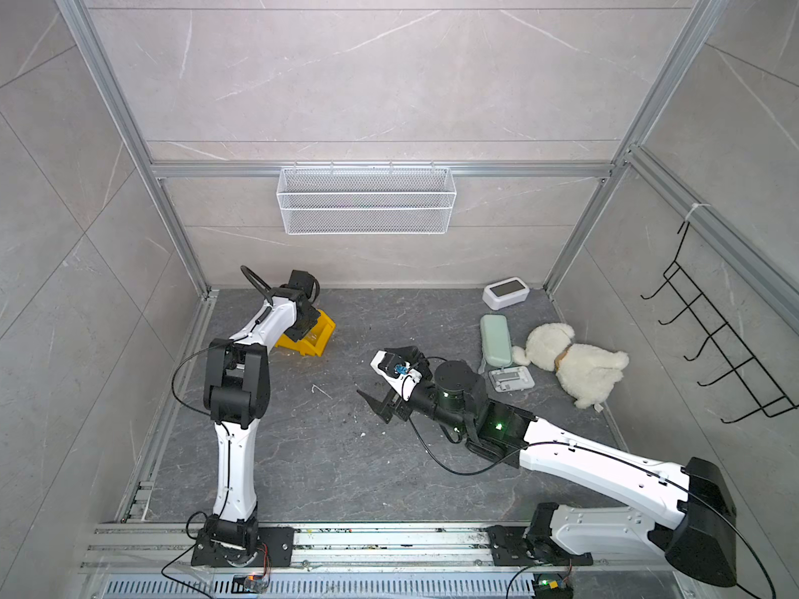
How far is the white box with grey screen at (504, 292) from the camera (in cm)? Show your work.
Edge pixels: (482, 300), (527, 285)
Actual span ≈ 15.6 cm
Span in pixels = √((527 - 482)² + (300 - 285)²) = 47 px
Focal length ≈ 360 px
Distance from the camera = focal length · actual span / span in pixels = 360 · 15.6 / 47 = 119.5 cm
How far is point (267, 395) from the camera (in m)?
0.632
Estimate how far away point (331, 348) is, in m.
1.075
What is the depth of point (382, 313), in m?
1.171
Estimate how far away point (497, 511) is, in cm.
80.0
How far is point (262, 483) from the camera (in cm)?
83.4
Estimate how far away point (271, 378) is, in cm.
101.3
